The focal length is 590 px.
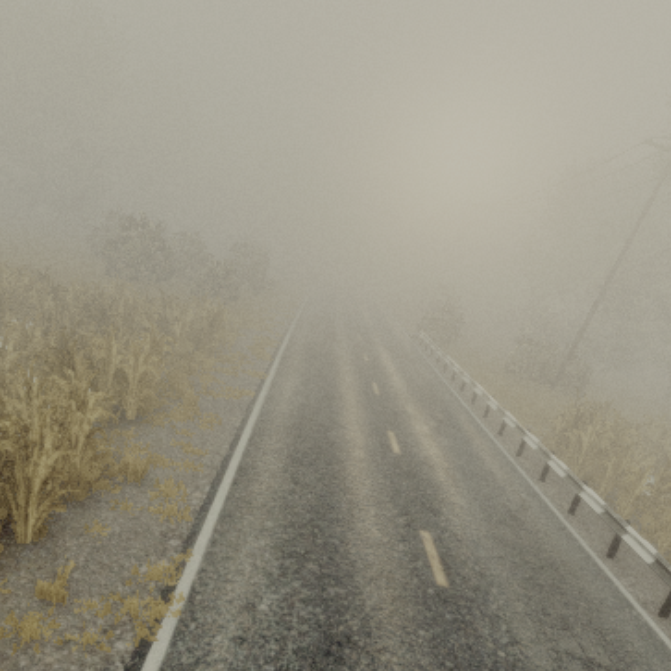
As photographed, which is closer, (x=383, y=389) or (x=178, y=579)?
(x=178, y=579)

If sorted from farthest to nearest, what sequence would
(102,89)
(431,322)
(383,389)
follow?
(102,89)
(431,322)
(383,389)

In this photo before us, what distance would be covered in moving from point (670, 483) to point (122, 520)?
39.0 feet

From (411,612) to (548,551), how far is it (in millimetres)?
4493

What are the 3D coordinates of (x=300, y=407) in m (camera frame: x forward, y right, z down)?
(16.29, -1.01, 2.08)

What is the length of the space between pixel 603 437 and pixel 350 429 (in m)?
6.94

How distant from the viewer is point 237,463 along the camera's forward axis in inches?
448

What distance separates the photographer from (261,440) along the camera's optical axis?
12960 millimetres

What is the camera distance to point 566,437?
18.4 meters

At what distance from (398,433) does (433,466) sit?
2167 mm

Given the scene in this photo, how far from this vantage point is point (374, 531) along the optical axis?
31.9 feet

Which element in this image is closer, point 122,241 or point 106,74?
point 122,241

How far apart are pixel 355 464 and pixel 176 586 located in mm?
6300

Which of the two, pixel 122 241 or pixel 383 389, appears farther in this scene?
pixel 122 241

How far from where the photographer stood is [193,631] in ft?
20.2

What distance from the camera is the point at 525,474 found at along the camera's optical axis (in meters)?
15.8

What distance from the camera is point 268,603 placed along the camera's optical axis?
699cm

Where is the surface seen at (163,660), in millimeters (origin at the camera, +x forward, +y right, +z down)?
(5591, -1798, 3408)

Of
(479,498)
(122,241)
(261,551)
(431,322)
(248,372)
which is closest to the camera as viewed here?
(261,551)

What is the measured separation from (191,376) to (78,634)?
12.0 m

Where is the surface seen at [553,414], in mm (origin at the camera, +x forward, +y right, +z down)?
(23620, 8350, 3259)
